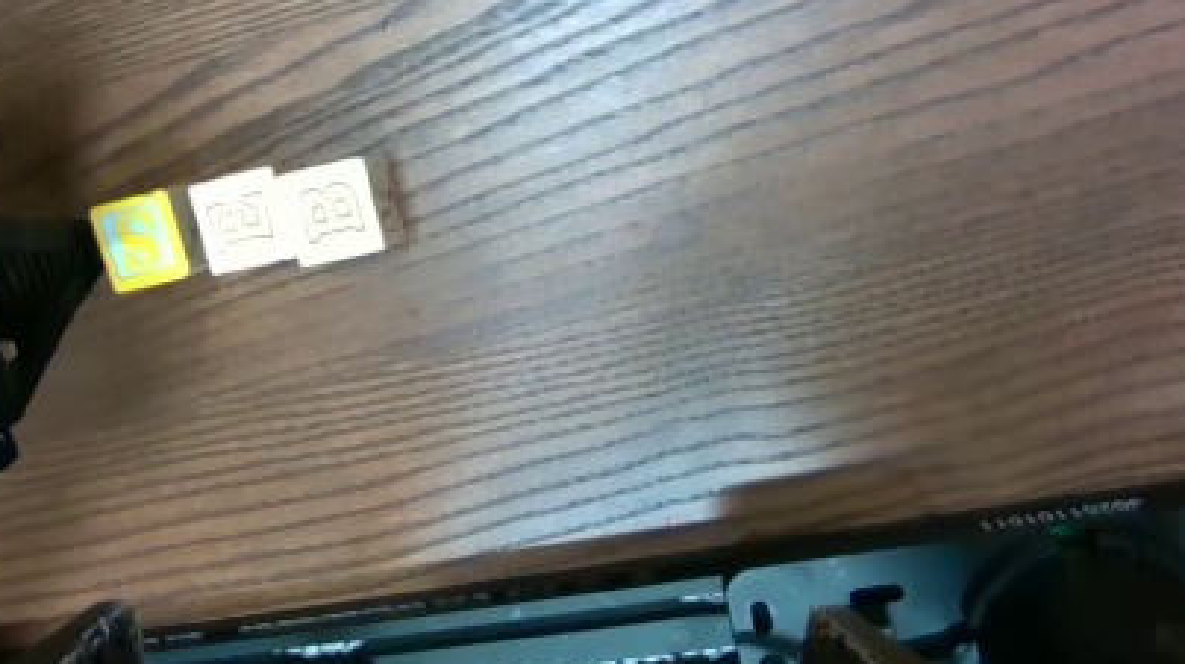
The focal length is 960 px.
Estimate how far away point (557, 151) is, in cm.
31.2
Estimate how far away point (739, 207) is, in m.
0.304
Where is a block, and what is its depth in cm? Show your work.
Location: (242, 236)
Opposite edges: (229, 178), (252, 269)
Size in the image = sqrt((252 - 229)**2 + (269 - 178)**2) = 94 px
Physical size ~ 3.0 cm
Depth = focal length * physical size / size in the image = 960 * 3.0 / 94 = 30.6 cm
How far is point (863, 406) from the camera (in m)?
0.309
